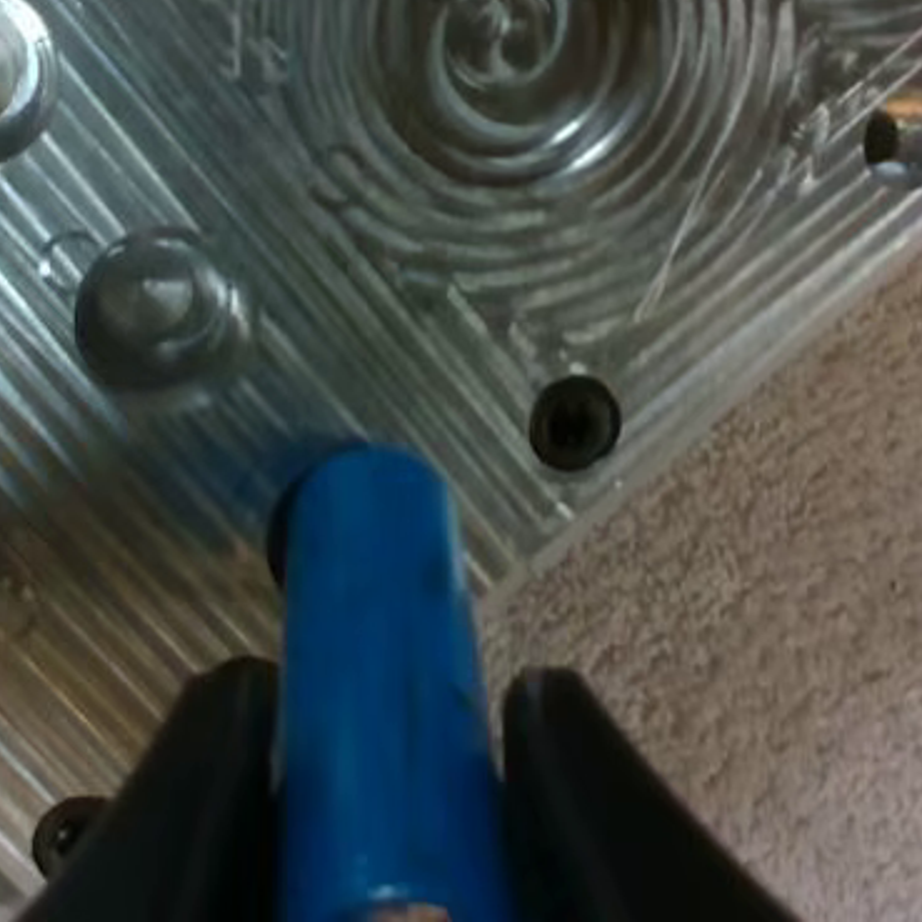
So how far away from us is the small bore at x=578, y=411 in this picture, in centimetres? In camera coordinates, the small bore at x=578, y=411 has a depth of 16.3 centimetres.
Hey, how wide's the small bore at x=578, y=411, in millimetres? Measured across, the small bore at x=578, y=411 comes to 10 millimetres.
